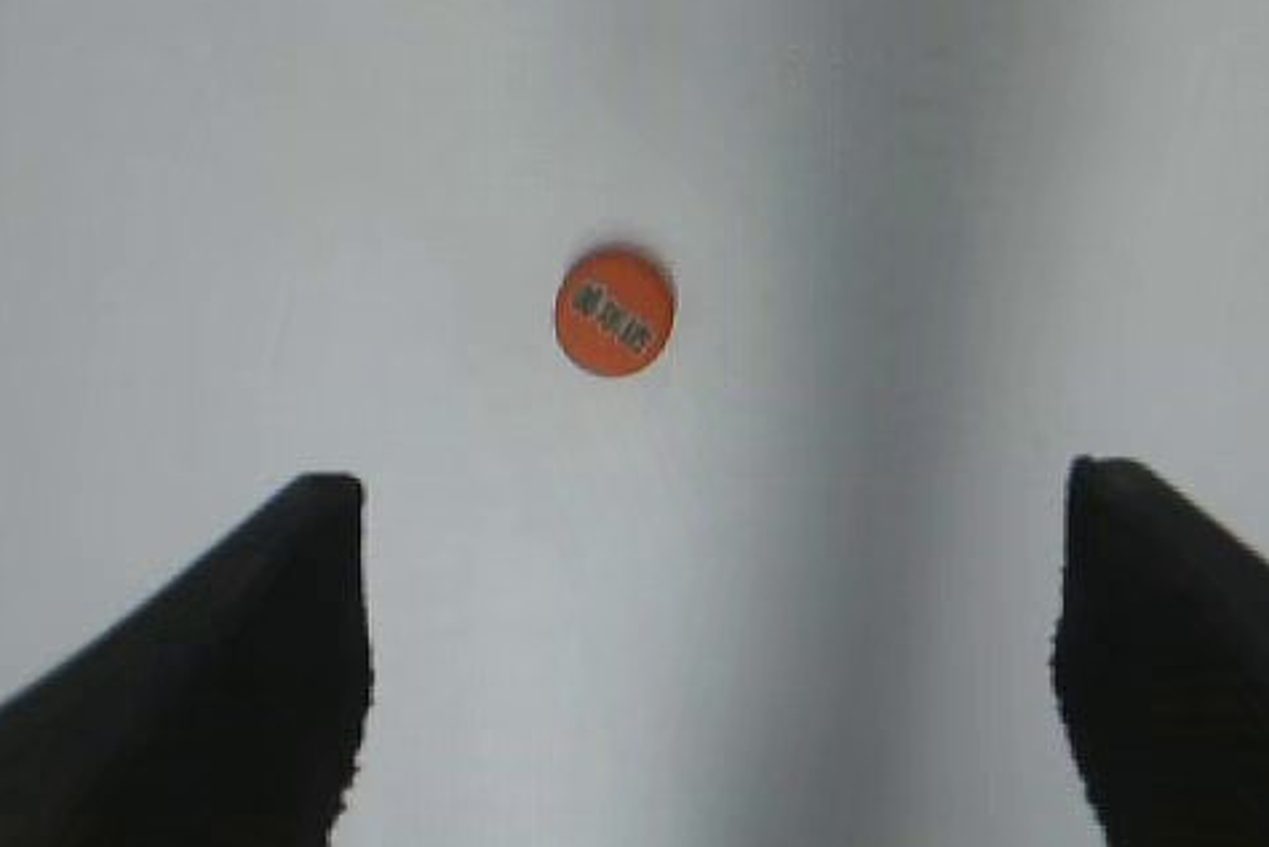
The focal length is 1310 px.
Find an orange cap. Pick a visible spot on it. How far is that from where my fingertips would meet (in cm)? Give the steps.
Where the fingertips would meet: pixel (717, 571), depth ≈ 12.1 cm
Orange cap: pixel (613, 297), depth ≈ 32.3 cm
Ahead = object depth − fingertip depth = 32.3 − 12.1 = 20.2 cm
Right of the fingertips ≈ -2.8 cm
Down from the fingertips ≈ -2.5 cm
Total distance = √(ahead² + right² + down²) = √(20.2² + (-2.8)² + (-2.5)²) = 20.5 cm
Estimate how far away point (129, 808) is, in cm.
7.5
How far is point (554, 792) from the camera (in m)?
0.349
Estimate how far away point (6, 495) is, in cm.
33.5
